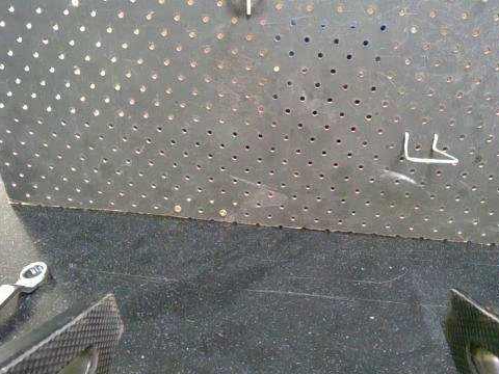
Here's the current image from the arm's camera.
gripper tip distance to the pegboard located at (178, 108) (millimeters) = 280
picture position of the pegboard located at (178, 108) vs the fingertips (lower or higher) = higher
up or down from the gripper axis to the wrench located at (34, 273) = down
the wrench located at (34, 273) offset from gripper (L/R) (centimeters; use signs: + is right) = -23.0
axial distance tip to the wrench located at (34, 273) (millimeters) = 154
